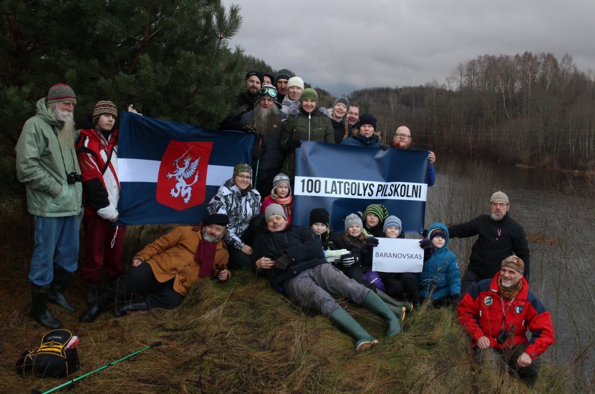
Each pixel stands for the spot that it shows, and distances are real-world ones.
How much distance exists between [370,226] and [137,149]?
3.21 metres

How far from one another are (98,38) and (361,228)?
3998 millimetres

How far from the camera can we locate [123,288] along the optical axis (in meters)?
4.79

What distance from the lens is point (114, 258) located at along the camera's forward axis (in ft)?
17.0

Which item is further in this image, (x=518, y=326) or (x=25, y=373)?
(x=518, y=326)

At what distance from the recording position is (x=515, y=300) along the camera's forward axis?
4.85m

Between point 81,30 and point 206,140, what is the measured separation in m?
1.95

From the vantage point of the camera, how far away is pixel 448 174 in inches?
1316

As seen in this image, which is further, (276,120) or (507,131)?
(507,131)

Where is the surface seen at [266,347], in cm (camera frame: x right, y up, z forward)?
(-28, -136, 408)

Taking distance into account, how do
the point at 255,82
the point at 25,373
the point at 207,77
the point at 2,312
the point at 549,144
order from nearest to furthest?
the point at 25,373 < the point at 2,312 < the point at 207,77 < the point at 255,82 < the point at 549,144

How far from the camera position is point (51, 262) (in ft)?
14.1

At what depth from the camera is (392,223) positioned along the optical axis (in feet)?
19.9

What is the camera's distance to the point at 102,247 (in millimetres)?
5066

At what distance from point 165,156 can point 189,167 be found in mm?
355

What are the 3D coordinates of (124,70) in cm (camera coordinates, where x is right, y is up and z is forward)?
(-216, 159, 567)

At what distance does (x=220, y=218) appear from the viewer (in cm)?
516

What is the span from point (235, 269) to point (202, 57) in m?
2.70

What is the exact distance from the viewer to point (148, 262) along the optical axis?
5.00 metres

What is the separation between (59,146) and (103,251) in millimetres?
1367

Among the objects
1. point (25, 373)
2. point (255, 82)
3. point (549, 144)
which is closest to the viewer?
point (25, 373)

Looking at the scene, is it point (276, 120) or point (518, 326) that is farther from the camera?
point (276, 120)

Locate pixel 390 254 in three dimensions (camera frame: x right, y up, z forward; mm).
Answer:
(1188, -730, 5766)
